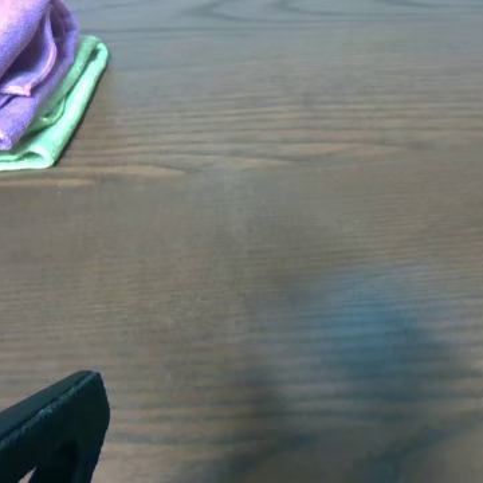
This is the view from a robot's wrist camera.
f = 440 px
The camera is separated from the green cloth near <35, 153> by 30.9 centimeters.
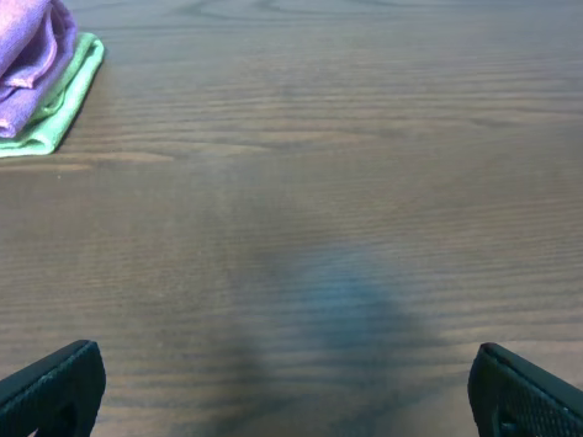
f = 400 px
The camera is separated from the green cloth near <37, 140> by 30.9 centimeters.
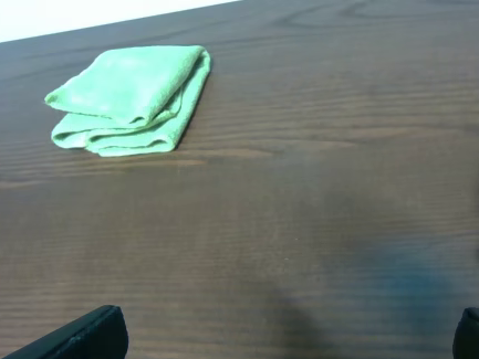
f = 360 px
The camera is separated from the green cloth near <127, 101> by 35.4 centimeters.
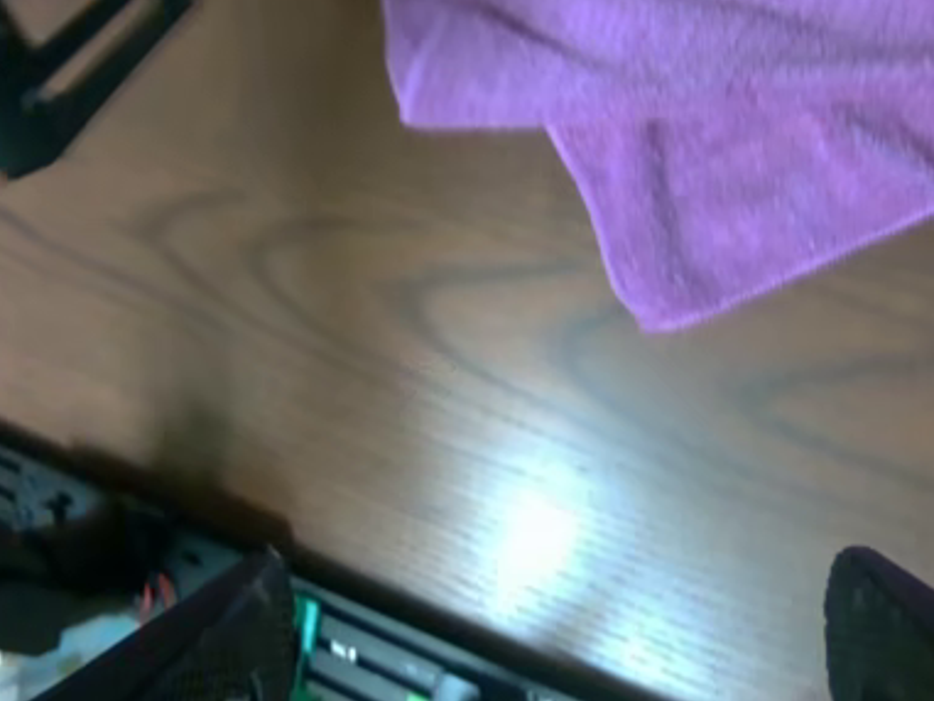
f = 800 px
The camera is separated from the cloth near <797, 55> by 35.9 centimeters.
